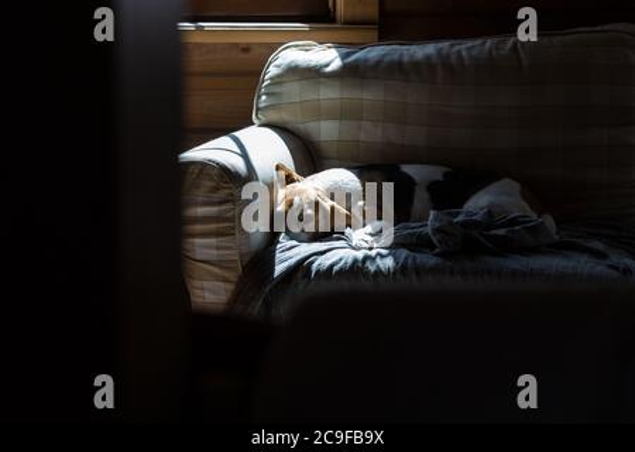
Q: From the image, estimate how long the dog at pixel (407, 197) really is. Use a full sentence.
A: The estimated length of the dog at pixel (407, 197) is 0.6 m.
Q: If I'm looking through this camera, how far away is the dog at pixel (407, 197)? Use a full sentence.
A: The distance between the lens and the dog at pixel (407, 197) is 3.3 m.
